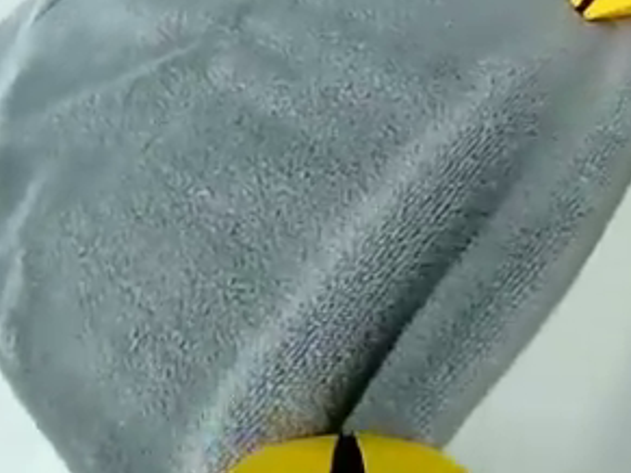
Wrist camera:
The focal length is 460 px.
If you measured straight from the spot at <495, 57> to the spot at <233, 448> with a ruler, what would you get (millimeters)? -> 158 millimeters.
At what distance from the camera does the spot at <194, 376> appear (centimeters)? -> 13.1 centimeters.
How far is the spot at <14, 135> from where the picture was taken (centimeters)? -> 19.2 centimeters.
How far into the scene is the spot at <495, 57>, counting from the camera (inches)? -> 6.0 inches.
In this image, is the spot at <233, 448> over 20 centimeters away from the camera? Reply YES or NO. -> NO.
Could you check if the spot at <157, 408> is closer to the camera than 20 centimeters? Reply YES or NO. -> YES.
